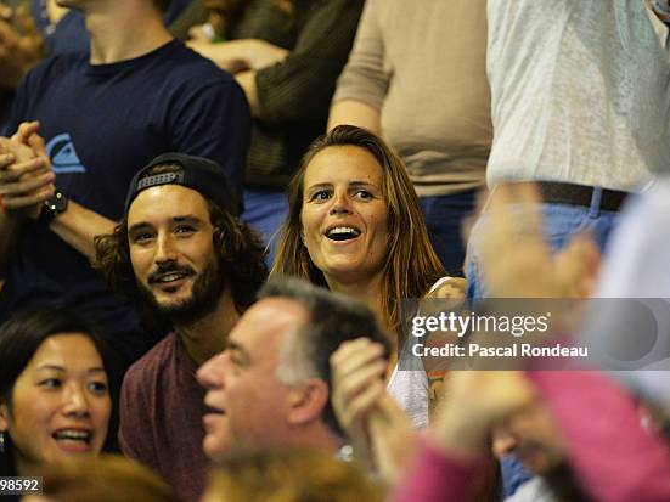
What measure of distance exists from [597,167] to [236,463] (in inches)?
64.5

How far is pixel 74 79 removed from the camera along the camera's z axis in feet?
30.6

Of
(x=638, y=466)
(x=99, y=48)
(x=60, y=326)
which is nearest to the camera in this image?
(x=638, y=466)

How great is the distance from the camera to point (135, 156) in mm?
8679

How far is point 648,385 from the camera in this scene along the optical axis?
174 inches

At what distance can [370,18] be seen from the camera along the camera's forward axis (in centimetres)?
860

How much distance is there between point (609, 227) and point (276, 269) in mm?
2145

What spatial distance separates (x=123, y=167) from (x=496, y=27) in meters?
2.89

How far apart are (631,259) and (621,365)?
1.65 ft

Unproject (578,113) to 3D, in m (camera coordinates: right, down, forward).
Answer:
(0.44, -0.25, 5.67)

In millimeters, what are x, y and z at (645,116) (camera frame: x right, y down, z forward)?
(579, -252, 5790)

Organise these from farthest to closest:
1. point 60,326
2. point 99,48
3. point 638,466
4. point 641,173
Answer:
point 99,48 > point 60,326 > point 641,173 > point 638,466

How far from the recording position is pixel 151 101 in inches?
345

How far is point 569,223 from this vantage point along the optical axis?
5618 mm

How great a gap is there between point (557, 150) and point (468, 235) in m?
0.34

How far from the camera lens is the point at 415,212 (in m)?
7.50

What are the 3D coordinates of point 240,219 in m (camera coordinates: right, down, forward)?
(-0.26, -0.09, 8.43)

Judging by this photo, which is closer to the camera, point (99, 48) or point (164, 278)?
point (164, 278)

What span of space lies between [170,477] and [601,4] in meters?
2.22

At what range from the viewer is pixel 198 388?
7793 millimetres

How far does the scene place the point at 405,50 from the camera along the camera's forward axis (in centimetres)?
830

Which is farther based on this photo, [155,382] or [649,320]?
[155,382]

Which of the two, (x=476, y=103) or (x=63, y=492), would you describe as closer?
(x=63, y=492)
